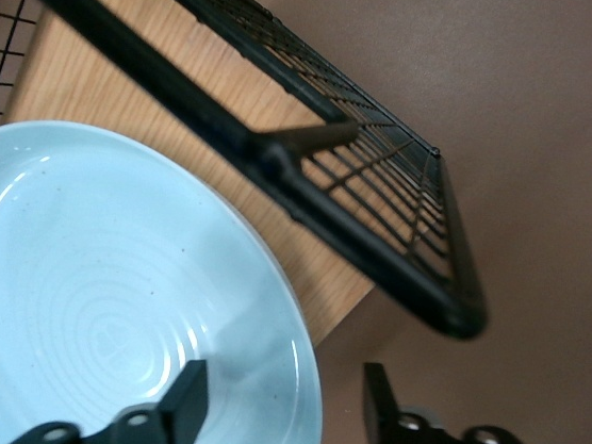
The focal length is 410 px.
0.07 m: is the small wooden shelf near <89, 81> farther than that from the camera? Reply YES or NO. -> YES
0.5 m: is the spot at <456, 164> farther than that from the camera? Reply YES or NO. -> NO
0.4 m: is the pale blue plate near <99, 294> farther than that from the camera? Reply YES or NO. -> NO
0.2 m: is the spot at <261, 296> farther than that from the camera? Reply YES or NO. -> NO
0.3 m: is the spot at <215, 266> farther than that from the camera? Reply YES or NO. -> NO
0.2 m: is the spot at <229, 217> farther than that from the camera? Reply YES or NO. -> NO
